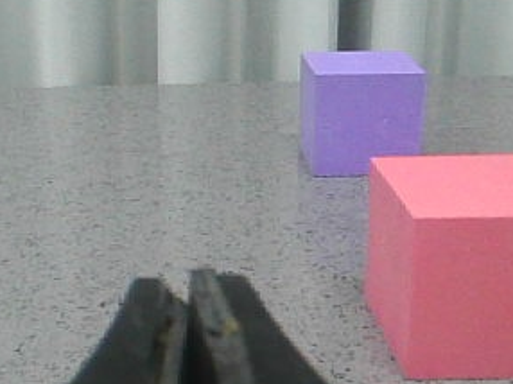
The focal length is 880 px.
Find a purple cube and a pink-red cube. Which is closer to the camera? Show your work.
Purple cube: at (365, 97), depth ≈ 48.4 cm
Pink-red cube: at (479, 253), depth ≈ 28.8 cm
Comparison: 28.8 < 48.4
Closer to the camera: pink-red cube
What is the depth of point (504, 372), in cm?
30.2
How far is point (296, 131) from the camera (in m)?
0.580
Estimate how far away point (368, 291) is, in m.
0.352
